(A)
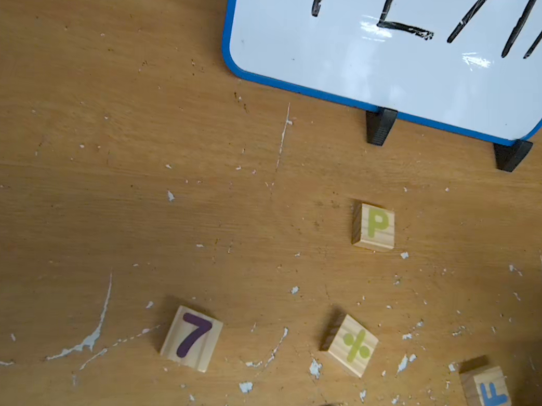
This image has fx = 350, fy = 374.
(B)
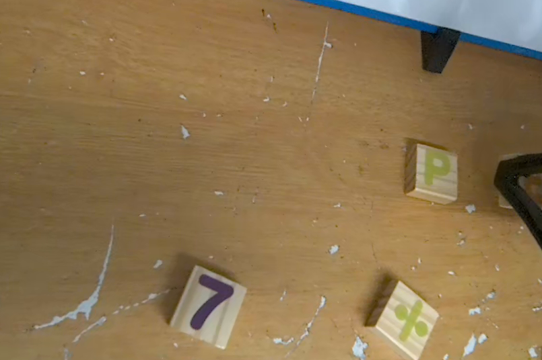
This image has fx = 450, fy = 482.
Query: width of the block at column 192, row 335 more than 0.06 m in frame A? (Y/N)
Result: N
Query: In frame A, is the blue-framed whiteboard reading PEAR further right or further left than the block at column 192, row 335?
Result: right
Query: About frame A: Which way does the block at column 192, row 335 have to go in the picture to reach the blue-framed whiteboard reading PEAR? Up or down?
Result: up
